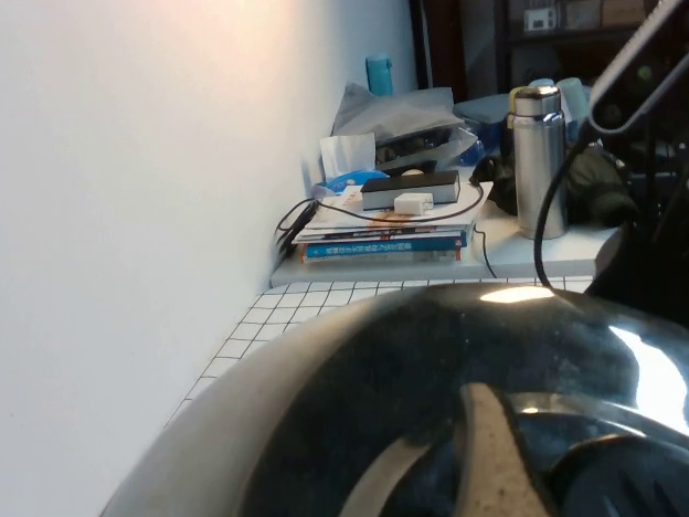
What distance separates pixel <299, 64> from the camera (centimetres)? roughly 121.4cm
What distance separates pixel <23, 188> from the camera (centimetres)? roughly 58.8cm
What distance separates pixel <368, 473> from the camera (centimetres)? roughly 15.3cm
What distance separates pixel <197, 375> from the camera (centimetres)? roughly 83.9cm
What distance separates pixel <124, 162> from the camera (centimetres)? roughly 72.1cm
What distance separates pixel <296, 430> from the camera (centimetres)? roughly 15.6cm
